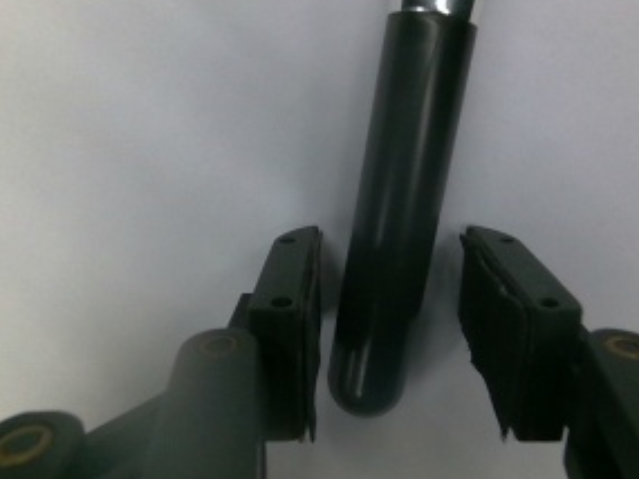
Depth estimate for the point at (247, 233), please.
0.108 m.
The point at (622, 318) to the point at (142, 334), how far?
0.109 m.
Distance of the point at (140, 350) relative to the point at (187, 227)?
0.032 m.
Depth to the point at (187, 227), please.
0.109 m.
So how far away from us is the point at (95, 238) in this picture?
0.112 m.
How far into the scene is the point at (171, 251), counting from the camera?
0.111 m.
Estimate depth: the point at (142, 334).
0.115 m.
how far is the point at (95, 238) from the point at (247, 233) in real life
0.034 m.
